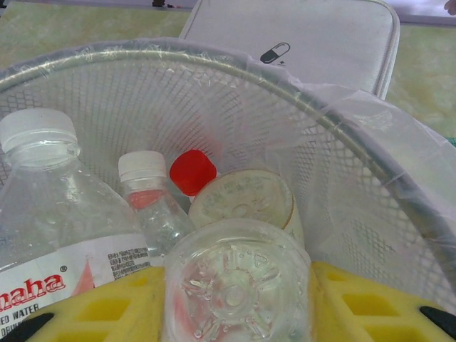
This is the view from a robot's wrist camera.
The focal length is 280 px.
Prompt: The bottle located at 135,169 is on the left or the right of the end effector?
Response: My answer: left.

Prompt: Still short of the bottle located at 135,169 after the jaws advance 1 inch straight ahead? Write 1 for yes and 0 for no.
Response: 1

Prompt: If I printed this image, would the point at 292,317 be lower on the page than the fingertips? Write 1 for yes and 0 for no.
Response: 1.

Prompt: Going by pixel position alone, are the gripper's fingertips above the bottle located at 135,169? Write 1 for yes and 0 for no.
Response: 0.

